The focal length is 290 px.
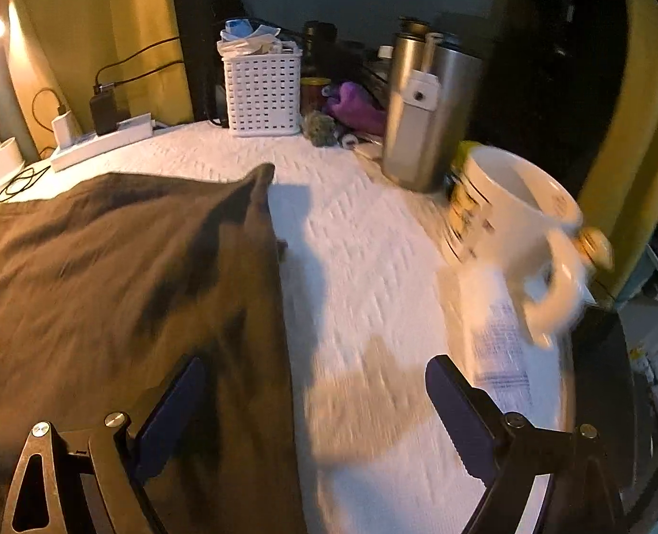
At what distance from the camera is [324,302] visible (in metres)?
0.181

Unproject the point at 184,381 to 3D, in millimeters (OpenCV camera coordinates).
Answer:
(-49, 39, 86)

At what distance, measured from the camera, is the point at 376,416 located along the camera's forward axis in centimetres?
13.4

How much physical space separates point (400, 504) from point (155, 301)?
175 millimetres

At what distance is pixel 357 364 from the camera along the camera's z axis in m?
0.154

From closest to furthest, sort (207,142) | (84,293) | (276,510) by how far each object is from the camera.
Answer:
(276,510)
(84,293)
(207,142)

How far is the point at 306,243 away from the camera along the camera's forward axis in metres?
0.215

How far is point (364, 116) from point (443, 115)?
139mm

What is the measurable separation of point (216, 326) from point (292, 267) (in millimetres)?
69

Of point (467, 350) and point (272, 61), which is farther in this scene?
point (272, 61)

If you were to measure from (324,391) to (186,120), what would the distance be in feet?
1.521

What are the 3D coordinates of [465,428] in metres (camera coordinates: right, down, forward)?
(0.043, 0.050, 0.074)

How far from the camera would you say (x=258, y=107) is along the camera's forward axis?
330 millimetres

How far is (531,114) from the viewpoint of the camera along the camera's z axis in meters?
0.538

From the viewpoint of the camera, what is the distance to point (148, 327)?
0.470 feet

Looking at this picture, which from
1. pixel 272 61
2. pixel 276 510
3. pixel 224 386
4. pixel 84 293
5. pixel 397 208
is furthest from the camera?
pixel 272 61

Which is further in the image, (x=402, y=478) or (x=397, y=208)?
(x=397, y=208)

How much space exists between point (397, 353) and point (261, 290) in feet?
0.282

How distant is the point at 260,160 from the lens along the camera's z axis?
0.305 m

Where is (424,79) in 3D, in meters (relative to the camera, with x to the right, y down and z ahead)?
(0.076, -0.147, 0.188)

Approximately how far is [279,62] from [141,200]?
224 millimetres

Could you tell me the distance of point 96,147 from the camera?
1.048 ft
